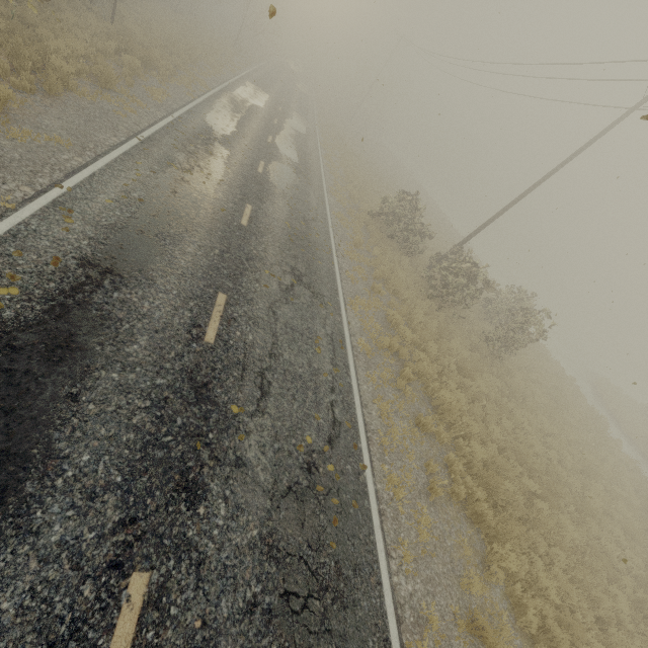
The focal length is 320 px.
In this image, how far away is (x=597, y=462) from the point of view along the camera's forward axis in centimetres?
1354

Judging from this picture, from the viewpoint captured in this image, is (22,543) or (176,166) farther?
(176,166)

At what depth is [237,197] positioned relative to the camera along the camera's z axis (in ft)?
35.1

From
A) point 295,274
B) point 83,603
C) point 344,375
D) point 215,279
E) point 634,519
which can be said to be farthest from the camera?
point 634,519

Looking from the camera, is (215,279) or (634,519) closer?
(215,279)

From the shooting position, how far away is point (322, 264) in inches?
444

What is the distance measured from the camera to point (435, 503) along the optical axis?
711 centimetres

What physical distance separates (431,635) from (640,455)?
81.5ft

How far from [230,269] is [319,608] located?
6611 millimetres

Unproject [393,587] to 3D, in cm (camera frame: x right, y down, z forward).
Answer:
(112, 424, 521)

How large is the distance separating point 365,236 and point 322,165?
7.78 m

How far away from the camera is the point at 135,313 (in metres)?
5.56

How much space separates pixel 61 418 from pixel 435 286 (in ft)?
49.1

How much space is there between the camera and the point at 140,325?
546 cm

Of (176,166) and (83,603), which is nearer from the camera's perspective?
(83,603)

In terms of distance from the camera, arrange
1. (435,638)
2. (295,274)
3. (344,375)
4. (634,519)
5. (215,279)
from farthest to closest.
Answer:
(634,519)
(295,274)
(344,375)
(215,279)
(435,638)

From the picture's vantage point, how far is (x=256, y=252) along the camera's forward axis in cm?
914

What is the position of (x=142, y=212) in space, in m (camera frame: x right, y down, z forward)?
(-4.21, -2.59, 7.50)

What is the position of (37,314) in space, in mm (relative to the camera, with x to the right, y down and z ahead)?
(-4121, -139, 4668)

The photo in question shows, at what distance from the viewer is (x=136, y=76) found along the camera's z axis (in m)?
13.4

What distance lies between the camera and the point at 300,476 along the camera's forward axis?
536 cm
